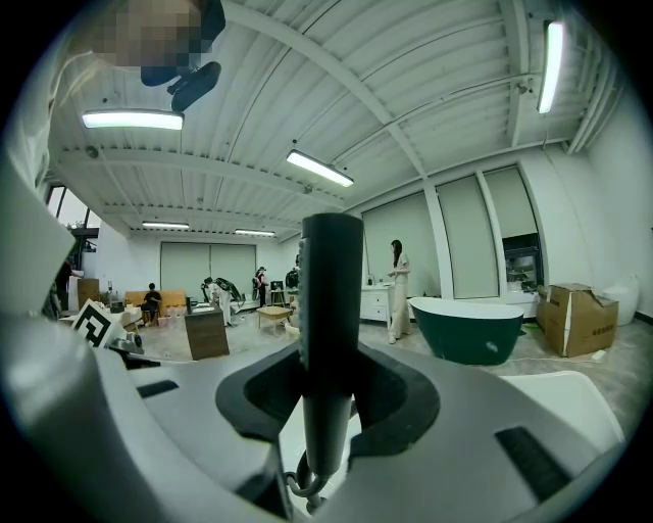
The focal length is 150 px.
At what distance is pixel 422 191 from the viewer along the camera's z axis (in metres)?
2.648

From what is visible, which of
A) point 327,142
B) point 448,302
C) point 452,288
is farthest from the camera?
point 452,288

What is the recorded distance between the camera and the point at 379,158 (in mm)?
2242

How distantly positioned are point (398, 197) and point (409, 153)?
1.197 metres

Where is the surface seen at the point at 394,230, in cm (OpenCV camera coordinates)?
(141.0, -66.7, 313.9)

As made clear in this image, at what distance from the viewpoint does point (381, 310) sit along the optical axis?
2689 millimetres

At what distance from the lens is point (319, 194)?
10.249 ft

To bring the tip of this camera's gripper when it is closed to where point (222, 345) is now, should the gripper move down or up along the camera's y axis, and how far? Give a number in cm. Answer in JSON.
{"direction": "down", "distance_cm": 97.9}

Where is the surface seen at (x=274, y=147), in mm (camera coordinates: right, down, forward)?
(-761, -1599, 1811)

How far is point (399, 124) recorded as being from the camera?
4.920ft

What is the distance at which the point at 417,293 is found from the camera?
2.773 meters

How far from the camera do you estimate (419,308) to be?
143.3cm

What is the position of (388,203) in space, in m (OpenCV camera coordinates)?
(1.329, -1.291, 3.212)

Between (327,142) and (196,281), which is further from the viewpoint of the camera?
(196,281)

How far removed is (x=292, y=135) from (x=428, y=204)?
2.553 m

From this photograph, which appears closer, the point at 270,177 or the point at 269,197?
the point at 270,177

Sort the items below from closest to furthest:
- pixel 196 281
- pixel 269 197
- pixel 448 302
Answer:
1. pixel 448 302
2. pixel 269 197
3. pixel 196 281

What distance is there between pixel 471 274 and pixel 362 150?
8.849ft

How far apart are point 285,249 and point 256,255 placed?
1008mm

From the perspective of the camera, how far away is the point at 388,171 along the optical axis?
2.576 m

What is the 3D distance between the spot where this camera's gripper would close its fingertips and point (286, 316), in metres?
3.071

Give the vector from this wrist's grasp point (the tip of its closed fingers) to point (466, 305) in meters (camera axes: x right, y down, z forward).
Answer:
(1.630, 0.474, 1.309)

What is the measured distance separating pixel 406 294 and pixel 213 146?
3.520 metres

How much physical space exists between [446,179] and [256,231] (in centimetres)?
473.8

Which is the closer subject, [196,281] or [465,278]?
[465,278]

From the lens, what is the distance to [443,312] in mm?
1381

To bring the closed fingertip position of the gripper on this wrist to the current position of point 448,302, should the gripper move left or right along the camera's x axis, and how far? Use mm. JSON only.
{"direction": "right", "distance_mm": 1503}
